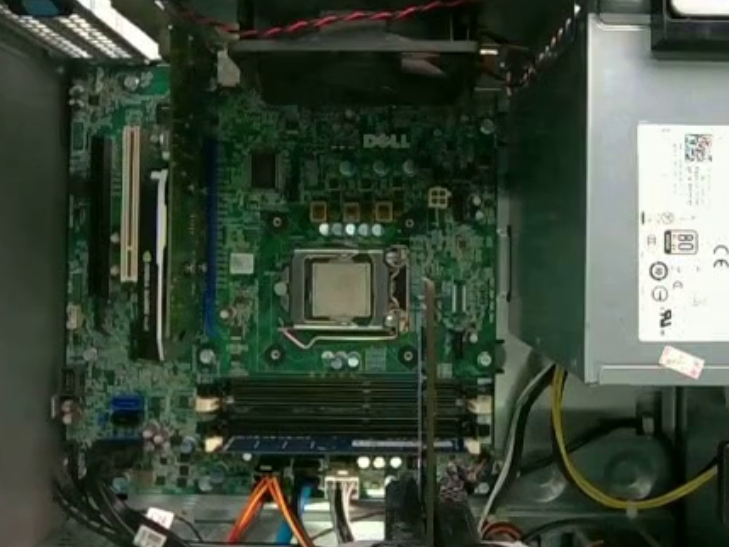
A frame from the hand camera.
point column 92, row 269 distance from point column 610, row 22 (cm) ... 29.2
viewer distance to point column 2, row 62 (cm) ... 32.4
point column 383, row 291 / point column 661, row 417 distance (cm) ... 17.9
point column 383, row 291 depth estimate (cm) ... 37.6
lens-to-point column 661, row 417 distance (cm) ... 39.0
more distant of point column 610, row 22 / point column 449, row 389 ... point column 449, row 389
